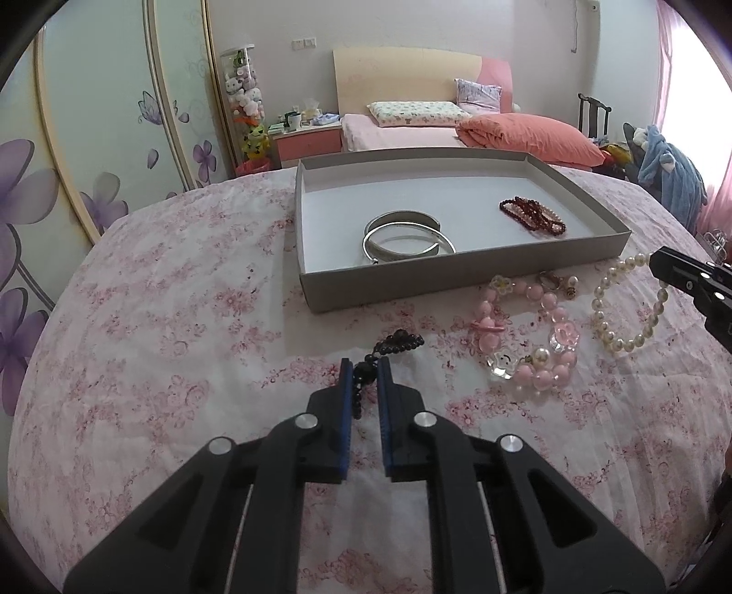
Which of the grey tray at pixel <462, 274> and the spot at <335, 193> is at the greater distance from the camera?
That's the spot at <335, 193>.
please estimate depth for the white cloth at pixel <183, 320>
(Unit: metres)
Roughly 0.18 m.
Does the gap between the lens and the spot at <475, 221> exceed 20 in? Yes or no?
No
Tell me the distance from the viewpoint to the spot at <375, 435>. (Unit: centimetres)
13 cm, roughly.
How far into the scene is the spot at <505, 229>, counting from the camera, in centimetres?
24 cm, roughly.
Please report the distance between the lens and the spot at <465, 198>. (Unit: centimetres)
It's about 28 cm away.
